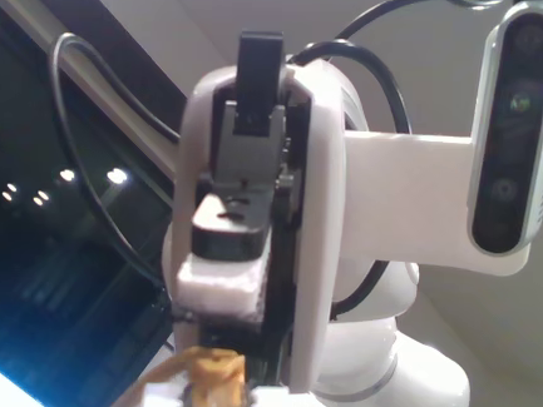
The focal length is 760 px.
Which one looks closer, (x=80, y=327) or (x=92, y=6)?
(x=92, y=6)

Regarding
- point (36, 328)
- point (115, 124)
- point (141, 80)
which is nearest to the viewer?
point (141, 80)

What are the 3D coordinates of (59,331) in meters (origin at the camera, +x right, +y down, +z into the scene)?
(-0.911, 0.550, 3.243)

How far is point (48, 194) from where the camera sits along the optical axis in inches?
127.14

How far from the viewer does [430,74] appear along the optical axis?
2.189m

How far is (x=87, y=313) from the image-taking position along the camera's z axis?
330.7 cm

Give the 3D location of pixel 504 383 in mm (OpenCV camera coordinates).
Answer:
(1066, 828, 3561)

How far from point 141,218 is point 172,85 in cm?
106.9

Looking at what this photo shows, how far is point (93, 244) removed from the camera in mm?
3322

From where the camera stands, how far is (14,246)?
10.354ft

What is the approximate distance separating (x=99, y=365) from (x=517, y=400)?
186.3 centimetres

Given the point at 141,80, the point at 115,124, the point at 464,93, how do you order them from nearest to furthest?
the point at 464,93
the point at 141,80
the point at 115,124

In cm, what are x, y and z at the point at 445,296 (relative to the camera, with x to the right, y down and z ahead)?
(72.8, 38.9, 324.2)

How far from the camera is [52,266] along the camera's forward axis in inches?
127.32

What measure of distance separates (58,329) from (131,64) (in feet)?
4.429

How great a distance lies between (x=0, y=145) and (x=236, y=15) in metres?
1.276

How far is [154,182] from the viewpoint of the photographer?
329.8 cm

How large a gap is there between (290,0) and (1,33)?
1257 millimetres

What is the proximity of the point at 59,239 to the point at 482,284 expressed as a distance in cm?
174.9

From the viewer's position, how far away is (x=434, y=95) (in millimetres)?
2254

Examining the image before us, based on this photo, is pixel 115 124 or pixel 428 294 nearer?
pixel 115 124

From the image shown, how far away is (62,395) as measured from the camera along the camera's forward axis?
10.566 ft

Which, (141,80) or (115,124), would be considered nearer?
(141,80)
